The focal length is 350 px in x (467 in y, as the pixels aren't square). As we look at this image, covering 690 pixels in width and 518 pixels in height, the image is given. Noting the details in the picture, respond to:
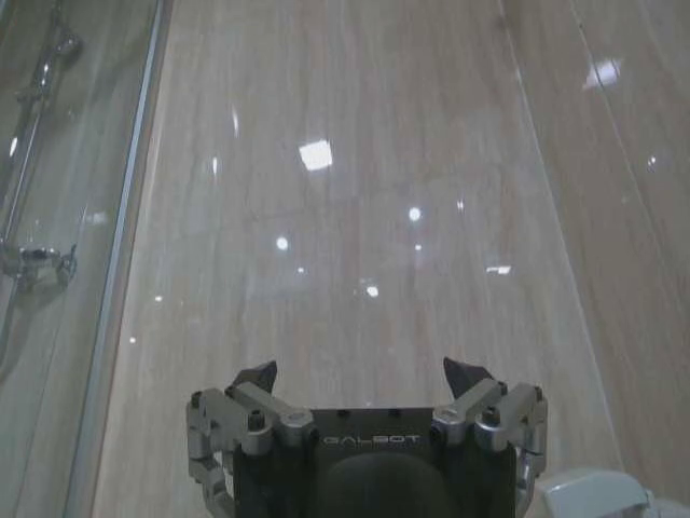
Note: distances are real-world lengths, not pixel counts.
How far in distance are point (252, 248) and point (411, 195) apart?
0.394 m

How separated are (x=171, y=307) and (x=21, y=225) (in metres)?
0.607

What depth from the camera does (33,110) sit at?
1161 mm

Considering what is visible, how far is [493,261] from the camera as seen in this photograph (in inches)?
27.47

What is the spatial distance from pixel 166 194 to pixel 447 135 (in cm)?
76.7

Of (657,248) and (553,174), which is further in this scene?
(553,174)

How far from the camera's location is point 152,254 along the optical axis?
932 millimetres

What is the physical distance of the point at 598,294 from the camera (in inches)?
22.33

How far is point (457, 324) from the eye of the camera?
2.212 feet

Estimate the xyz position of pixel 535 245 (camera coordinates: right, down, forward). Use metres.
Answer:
(0.371, -0.028, 0.685)

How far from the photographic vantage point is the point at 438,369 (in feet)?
2.157

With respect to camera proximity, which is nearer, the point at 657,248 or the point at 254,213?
the point at 657,248

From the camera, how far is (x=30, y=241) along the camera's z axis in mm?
1025

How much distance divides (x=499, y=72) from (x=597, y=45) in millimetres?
360

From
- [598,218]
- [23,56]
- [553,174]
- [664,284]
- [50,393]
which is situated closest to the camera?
[664,284]

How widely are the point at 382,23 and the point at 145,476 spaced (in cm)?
102.6

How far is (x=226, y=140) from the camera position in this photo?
38.54 inches

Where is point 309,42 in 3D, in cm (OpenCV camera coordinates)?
(-11.0, -48.4, 101.2)

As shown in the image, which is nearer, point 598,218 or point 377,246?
point 598,218

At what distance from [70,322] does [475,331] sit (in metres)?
0.994

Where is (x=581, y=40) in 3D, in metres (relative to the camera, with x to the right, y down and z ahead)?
(0.358, -0.257, 0.528)

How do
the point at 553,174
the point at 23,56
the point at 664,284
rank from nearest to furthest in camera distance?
the point at 664,284 → the point at 553,174 → the point at 23,56

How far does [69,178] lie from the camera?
3.504ft
